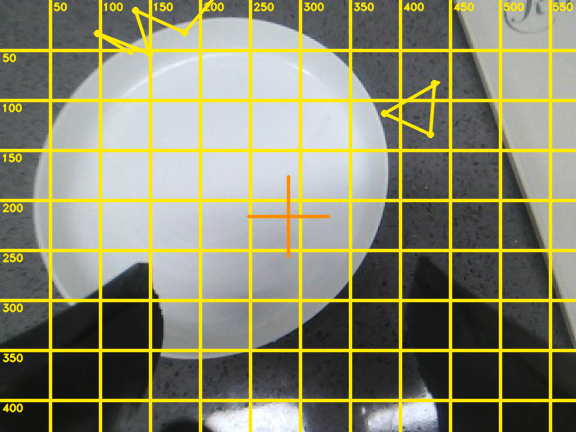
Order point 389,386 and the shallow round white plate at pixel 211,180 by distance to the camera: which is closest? point 389,386
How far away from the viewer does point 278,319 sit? roughly 21.0 cm
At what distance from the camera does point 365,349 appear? roughly 21.3 cm
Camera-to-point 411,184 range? roughly 23.5 cm
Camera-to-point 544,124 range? roughly 23.4 cm
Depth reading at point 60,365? roughly 7.1 cm
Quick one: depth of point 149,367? roughly 9.8 cm
